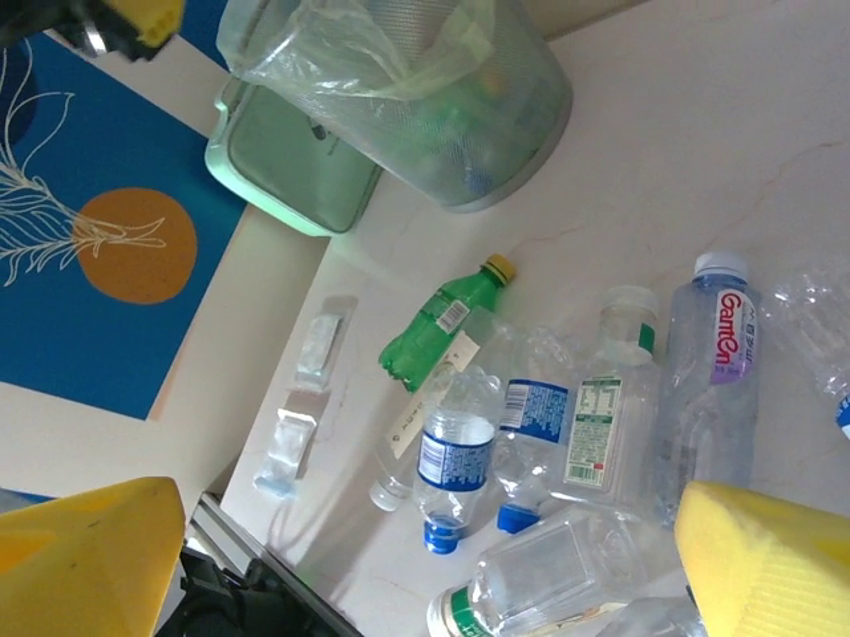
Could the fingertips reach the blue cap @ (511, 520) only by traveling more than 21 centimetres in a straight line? Yes.
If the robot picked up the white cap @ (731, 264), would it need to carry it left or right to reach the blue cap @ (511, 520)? Left.
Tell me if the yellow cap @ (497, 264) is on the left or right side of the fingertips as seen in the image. Right.
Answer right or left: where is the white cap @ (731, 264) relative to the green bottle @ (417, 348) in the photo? Right.
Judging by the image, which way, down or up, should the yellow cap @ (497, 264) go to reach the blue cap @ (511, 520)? Down.
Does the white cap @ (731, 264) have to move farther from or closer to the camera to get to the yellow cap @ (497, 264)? Farther.
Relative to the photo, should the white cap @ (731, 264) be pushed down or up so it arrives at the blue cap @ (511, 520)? Down.
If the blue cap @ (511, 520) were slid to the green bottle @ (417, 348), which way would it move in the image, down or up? Up.
